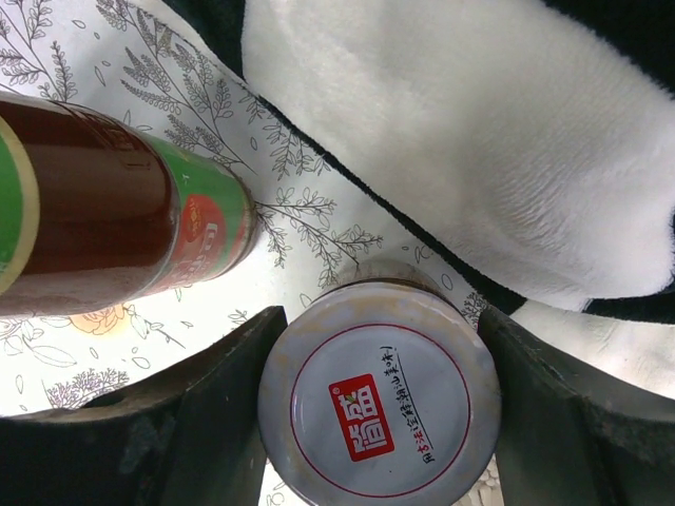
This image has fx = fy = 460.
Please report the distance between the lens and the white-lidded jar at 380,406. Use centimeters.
10.3
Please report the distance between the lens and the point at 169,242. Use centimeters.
12.6
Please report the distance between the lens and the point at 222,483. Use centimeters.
9.0
